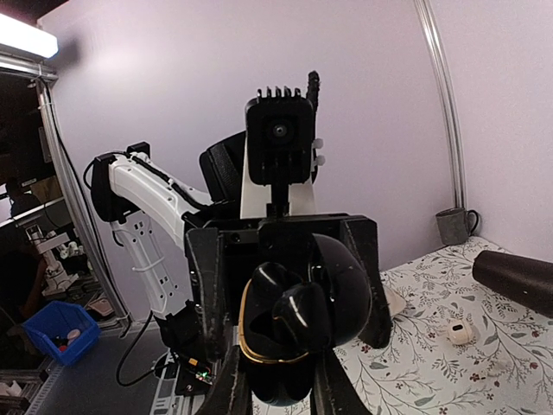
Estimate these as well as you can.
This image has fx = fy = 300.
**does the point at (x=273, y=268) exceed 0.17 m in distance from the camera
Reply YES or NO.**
NO

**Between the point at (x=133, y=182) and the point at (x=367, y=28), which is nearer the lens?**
the point at (x=133, y=182)

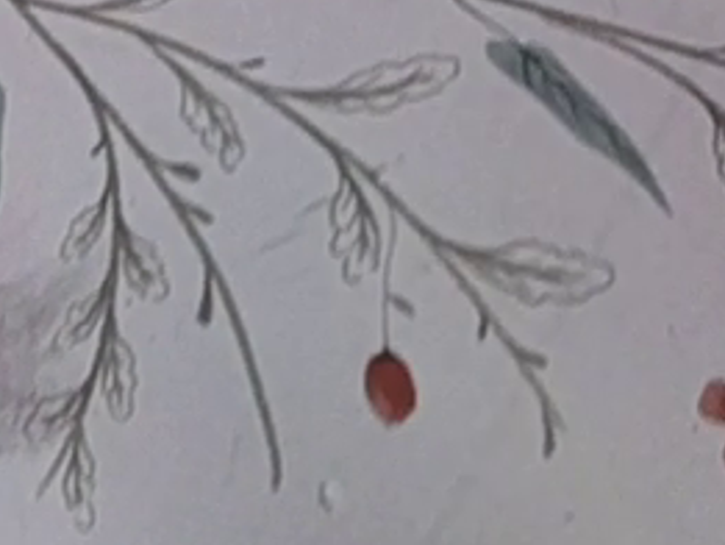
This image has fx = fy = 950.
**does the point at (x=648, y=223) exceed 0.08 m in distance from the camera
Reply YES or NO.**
YES

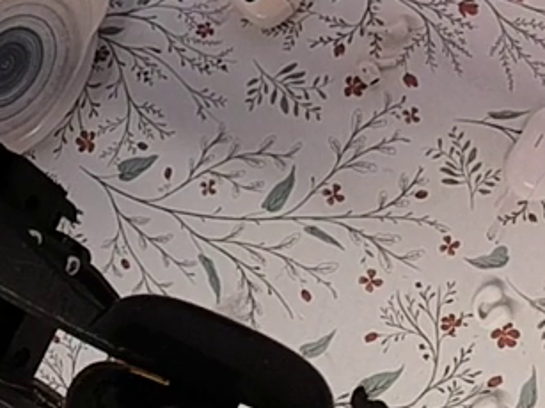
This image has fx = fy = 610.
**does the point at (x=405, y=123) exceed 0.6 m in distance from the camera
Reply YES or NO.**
NO

